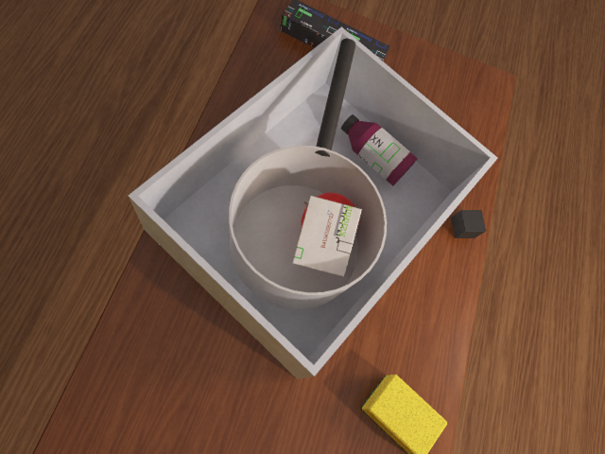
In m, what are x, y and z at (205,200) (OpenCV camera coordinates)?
(-0.144, -0.040, 0.673)

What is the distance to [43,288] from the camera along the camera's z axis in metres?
1.307

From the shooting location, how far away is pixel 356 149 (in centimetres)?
71.2

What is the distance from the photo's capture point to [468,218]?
701 millimetres

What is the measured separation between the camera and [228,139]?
0.627m

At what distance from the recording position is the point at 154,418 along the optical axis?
1.858ft

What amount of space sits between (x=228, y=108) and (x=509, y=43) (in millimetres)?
1697

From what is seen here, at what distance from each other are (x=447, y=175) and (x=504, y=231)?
1.031 metres

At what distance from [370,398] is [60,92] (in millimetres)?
1461

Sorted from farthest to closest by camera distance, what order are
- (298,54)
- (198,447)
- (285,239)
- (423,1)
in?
(423,1) > (298,54) > (285,239) > (198,447)

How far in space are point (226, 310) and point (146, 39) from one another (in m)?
1.385

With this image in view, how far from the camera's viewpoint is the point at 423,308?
67.5cm

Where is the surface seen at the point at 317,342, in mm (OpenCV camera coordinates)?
(20, 161, 629)

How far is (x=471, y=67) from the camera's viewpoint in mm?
856

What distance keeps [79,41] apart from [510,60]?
1707 millimetres

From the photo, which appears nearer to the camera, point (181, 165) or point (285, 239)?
point (181, 165)

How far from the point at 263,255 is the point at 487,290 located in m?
1.133

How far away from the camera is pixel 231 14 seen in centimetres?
175.9

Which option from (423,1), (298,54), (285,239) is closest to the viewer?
(285,239)

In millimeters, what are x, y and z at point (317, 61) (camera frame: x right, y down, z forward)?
(22, -248, 680)

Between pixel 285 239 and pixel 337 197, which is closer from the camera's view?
pixel 337 197

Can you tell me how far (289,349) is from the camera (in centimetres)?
50.5

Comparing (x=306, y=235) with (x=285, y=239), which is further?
(x=285, y=239)
